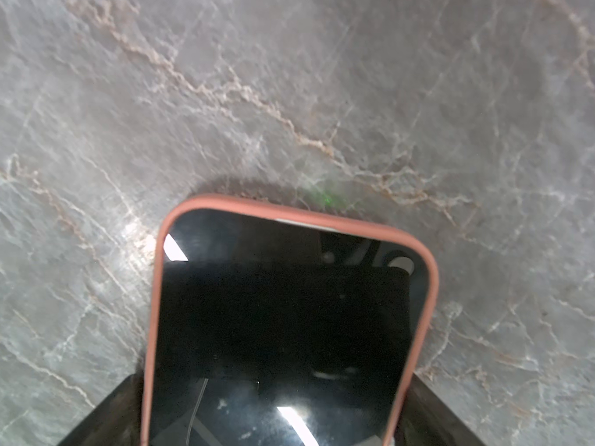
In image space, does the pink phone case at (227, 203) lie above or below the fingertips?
Above.
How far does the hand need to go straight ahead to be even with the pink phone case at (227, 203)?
0.9 cm.
